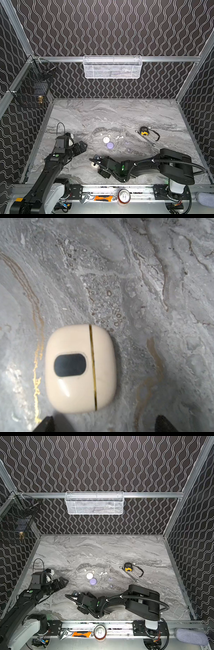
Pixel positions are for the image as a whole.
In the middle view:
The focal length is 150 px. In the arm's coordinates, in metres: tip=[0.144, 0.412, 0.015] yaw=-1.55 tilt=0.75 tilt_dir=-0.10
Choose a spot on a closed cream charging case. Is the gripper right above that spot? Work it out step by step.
Closed cream charging case: pixel (80, 368)
Going straight down, the gripper lands at: (102, 421)
Gap right in the picture ~ -0.016 m
Gap up in the picture ~ 0.032 m
Picture right, in the arm's axes = (cos(yaw), sin(yaw)) = (cos(-1.55), sin(-1.55)) = (0.021, -1.000)
Picture up, in the arm's axes = (-sin(yaw), cos(yaw)) = (1.000, 0.021)
Move = gap right * picture right + gap up * picture up = -0.016 * (0.021, -1.000) + 0.032 * (1.000, 0.021) = (0.032, 0.017) m
Goal = tip + move = (0.144, 0.412) + (0.032, 0.017) = (0.176, 0.429) m
Distance to move = sqrt(0.032**2 + 0.017**2) = 0.036 m
Lined up (within 0.02 m)? 0.036 >= 0.02, so no
